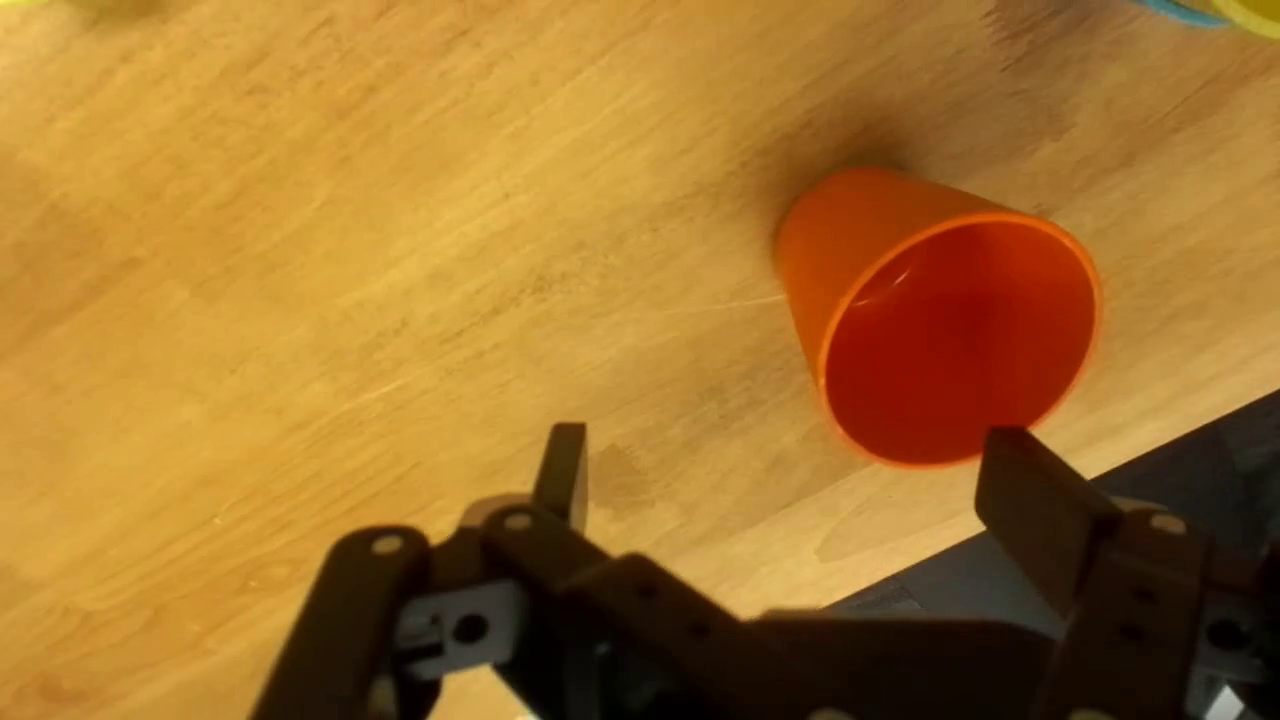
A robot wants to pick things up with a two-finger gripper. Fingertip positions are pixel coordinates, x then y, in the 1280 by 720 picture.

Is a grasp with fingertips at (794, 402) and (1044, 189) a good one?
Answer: Yes

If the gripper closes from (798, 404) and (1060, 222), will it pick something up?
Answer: Yes

